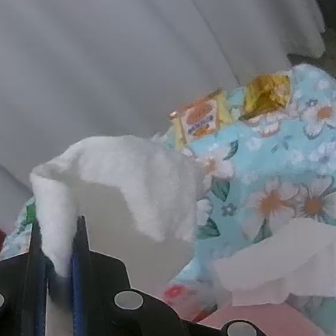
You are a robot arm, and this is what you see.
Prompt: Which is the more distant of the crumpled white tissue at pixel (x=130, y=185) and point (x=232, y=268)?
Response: point (x=232, y=268)

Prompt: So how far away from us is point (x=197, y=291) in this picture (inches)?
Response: 12.7

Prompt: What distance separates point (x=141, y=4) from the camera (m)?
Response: 1.014

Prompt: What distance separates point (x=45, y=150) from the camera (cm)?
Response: 128.5

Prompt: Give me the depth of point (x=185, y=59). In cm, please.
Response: 114.6

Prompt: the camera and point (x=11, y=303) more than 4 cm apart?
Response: Yep

